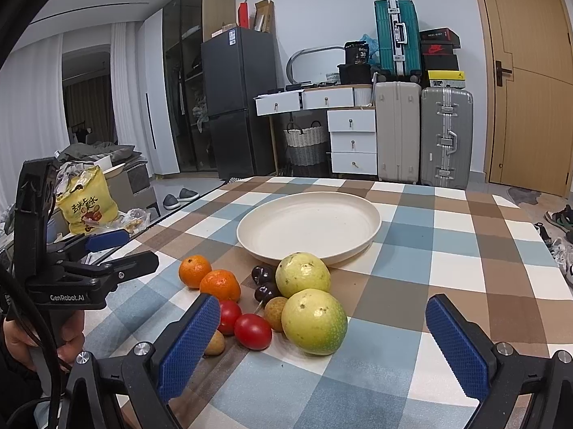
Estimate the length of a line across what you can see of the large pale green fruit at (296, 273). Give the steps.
Actual size ≈ 4.7 cm
Opposite edges: (275, 277), (328, 269)
Size in pixels = √((328 - 275)² + (277 - 269)²) = 54 px
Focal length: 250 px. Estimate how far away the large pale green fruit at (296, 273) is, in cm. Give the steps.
Distance from the camera = focal length × actual size / size in pixels = 250 × 4.7 / 54 = 21.8 cm
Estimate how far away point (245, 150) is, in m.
2.11
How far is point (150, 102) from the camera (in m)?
2.44
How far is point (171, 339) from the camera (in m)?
0.07
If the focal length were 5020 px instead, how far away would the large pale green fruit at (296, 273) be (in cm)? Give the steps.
Distance from the camera = focal length × actual size / size in pixels = 5020 × 4.7 / 54 = 436.9 cm
